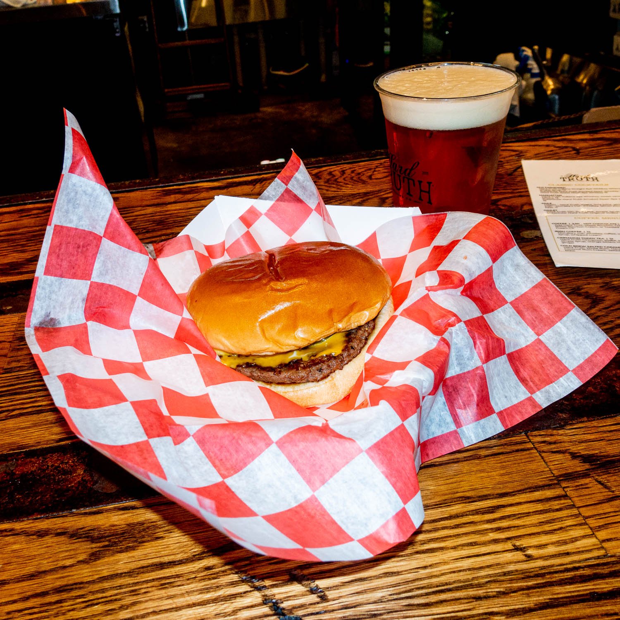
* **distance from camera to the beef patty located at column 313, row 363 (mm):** 461
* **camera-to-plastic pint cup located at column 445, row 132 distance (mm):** 512
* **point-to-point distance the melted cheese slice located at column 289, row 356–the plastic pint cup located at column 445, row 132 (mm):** 169
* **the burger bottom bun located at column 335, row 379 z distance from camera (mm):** 460
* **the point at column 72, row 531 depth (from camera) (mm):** 392
